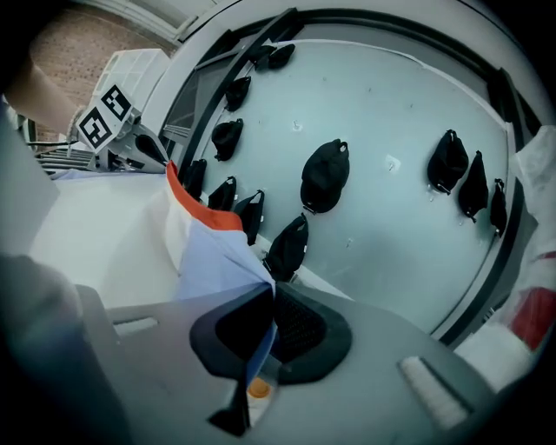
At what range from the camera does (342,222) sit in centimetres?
42.9

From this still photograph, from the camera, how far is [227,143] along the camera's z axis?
1.923ft

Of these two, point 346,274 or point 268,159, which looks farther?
point 268,159

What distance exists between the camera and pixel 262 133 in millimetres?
563

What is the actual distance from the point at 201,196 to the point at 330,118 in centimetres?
81.3

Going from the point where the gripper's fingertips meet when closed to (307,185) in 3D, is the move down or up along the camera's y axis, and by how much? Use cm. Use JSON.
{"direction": "up", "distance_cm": 15.7}

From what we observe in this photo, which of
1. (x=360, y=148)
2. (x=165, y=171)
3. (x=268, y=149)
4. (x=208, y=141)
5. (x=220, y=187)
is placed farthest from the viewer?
(x=208, y=141)

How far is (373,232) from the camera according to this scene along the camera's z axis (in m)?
0.383

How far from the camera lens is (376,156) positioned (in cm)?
36.6

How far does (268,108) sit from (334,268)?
77.9 centimetres

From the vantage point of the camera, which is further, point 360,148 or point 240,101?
point 240,101

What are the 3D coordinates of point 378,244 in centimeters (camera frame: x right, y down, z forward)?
(35.3, 9.2, 37.5)

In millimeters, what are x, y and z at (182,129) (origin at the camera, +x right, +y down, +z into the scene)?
(-718, -695, 793)

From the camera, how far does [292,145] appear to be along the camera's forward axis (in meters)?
0.502

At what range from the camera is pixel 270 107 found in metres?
0.542

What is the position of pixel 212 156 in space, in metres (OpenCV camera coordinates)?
(-0.379, -0.372, 0.722)

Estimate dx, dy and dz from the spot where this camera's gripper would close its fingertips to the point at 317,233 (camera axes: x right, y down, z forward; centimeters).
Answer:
(16.5, 0.5, 36.1)

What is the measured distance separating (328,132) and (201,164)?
2.349 ft

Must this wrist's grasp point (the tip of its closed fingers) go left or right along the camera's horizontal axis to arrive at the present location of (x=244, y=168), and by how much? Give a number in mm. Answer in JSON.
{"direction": "left", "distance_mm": 138}

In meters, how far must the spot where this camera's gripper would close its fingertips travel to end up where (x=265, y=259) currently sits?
0.448

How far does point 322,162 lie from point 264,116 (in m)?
0.448

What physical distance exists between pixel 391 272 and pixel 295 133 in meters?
0.646

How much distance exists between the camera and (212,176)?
2.356ft

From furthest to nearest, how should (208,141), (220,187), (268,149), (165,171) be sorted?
1. (208,141)
2. (220,187)
3. (268,149)
4. (165,171)

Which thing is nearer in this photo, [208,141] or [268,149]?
[268,149]

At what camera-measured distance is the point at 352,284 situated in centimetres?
41.2

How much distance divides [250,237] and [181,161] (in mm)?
688
